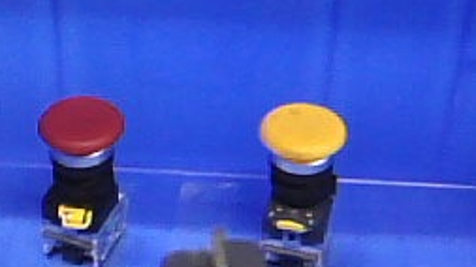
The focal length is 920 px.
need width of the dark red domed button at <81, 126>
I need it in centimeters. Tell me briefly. roughly 3.7cm
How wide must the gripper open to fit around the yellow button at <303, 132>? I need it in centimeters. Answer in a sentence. It's about 3.8cm across.
